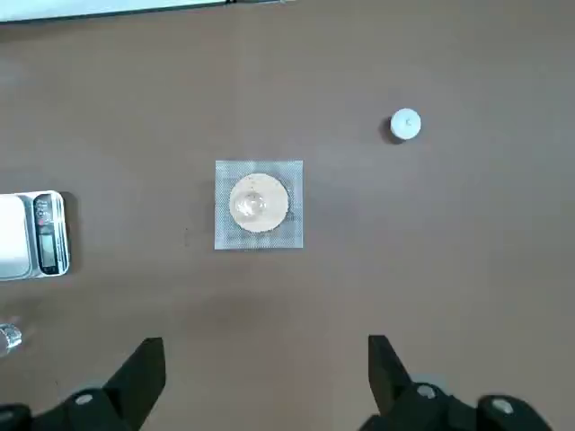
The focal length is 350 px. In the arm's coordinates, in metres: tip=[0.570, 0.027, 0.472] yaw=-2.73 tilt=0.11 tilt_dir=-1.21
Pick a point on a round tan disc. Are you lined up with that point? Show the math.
Round tan disc: pixel (258, 197)
Going straight down, the gripper lands at: (283, 247)
Error right in the picture ≈ -0.033 m
Error up in the picture ≈ 0.082 m
Picture right, in the arm's axes = (cos(yaw), sin(yaw)) = (cos(-2.73), sin(-2.73)) = (-0.916, -0.400)
Picture up, in the arm's axes = (-sin(yaw), cos(yaw)) = (0.400, -0.916)
Move = error right × picture right + error up × picture up = -0.033 × (-0.916, -0.400) + 0.082 × (0.400, -0.916) = (0.063, -0.062) m
Goal = tip + move = (0.570, 0.027) + (0.063, -0.062) = (0.633, -0.035) m
Distance to move = √(0.063² + (-0.062)²) = 0.088 m
Lined up (within 0.02 m)? 0.088 ≥ 0.02, so no
